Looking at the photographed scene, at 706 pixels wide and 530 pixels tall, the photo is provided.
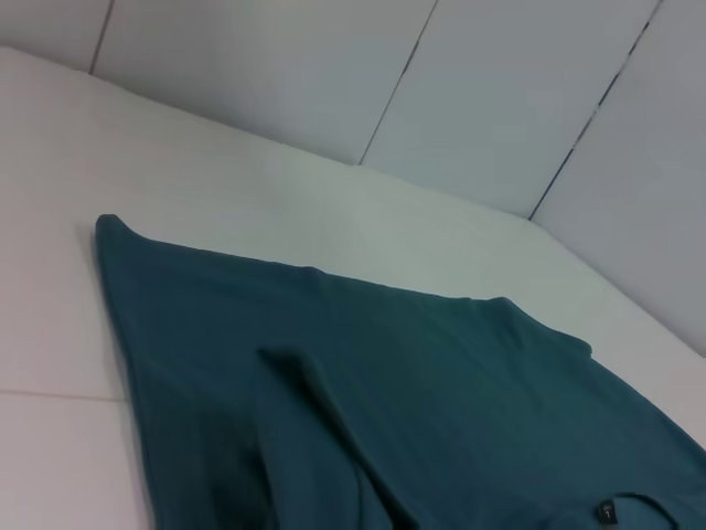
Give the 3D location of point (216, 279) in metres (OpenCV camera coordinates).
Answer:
(-0.097, 0.008, 0.506)

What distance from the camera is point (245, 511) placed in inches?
12.55

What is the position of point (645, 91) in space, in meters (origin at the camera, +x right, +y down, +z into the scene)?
(0.479, -0.285, 1.085)

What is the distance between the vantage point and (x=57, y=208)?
50.2 centimetres

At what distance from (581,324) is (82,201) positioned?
0.592m

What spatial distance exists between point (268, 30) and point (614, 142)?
60.2 cm

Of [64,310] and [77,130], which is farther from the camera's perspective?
[77,130]

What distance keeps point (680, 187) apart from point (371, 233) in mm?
535

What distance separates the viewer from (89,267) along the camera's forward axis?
0.451m

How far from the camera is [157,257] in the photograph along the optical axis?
0.495 metres

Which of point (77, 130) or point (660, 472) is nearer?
point (660, 472)

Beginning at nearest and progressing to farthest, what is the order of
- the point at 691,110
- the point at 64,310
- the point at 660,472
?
the point at 64,310 → the point at 660,472 → the point at 691,110

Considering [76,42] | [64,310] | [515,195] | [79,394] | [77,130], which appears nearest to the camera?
[79,394]

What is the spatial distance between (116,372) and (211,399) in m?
0.054

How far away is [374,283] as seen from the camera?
2.121 ft

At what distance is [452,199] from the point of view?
1116 mm

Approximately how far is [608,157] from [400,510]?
91.6cm

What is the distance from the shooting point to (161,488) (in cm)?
31.2

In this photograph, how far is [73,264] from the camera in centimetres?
44.5

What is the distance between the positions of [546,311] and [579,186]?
431 millimetres

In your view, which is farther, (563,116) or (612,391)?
(563,116)

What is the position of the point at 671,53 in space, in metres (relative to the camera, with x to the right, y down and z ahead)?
(0.507, -0.337, 1.058)

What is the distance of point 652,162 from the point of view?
1059 millimetres
